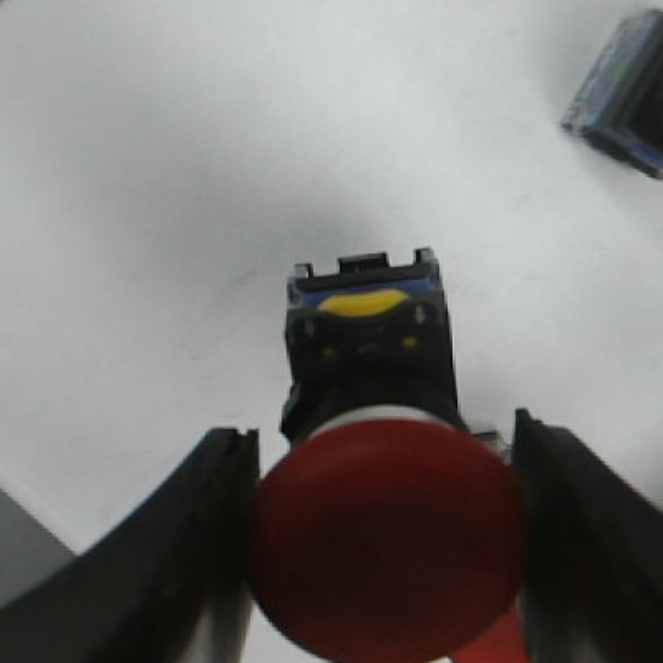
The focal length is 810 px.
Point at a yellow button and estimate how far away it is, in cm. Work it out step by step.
Location: (368, 304)
Opposite edges: (322, 309), (406, 299)
Size in the image = √((406 - 322)² + (309 - 299)²) = 85 px
Actual size ≈ 1.5 cm
Depth = focal length · actual size / size in the image = 810 · 1.5 / 85 = 14.3 cm
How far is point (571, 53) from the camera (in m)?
0.233
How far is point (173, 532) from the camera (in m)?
0.087
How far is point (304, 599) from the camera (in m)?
0.106
